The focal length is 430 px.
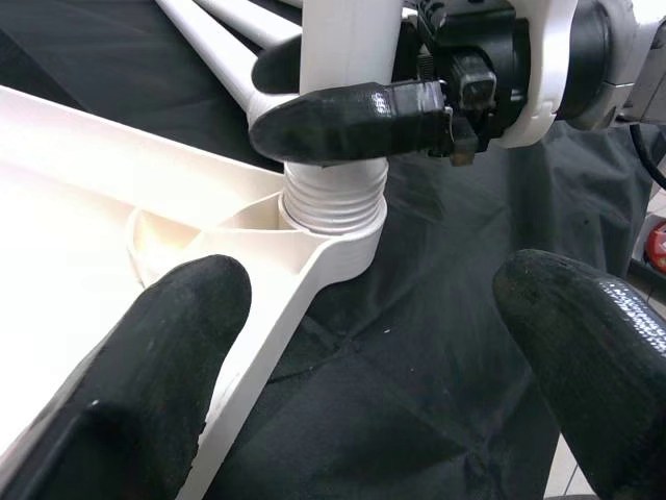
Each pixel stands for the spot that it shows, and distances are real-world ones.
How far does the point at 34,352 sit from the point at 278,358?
0.098 m

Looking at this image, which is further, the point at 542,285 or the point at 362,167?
the point at 362,167

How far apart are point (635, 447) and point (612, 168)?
32.7 cm

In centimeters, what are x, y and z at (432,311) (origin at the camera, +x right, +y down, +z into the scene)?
(4.9, 3.2, 21.6)

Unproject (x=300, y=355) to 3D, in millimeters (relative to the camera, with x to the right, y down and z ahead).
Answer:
(-17, 49, 196)

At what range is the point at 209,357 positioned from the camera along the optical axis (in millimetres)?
79

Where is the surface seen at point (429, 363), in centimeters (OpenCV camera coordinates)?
(4.3, 5.3, 19.6)

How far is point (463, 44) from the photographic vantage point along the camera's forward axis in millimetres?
142

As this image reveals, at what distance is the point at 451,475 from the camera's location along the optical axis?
0.165 meters

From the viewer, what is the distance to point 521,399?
189mm

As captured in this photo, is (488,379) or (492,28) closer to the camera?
(492,28)

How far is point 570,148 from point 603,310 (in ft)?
1.023

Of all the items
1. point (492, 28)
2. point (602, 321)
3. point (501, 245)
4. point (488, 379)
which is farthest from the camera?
point (501, 245)

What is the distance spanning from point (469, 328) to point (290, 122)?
0.133m

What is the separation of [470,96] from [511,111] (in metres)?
0.021

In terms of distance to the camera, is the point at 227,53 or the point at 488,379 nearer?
the point at 488,379

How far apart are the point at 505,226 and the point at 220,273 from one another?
221 millimetres

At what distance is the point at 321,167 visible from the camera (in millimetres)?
171

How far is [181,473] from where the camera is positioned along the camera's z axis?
0.230ft

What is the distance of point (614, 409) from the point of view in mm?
64

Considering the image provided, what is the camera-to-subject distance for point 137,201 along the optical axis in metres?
0.229

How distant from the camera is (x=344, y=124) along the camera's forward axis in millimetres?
139

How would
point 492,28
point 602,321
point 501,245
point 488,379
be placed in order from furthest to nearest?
point 501,245 > point 488,379 > point 492,28 > point 602,321
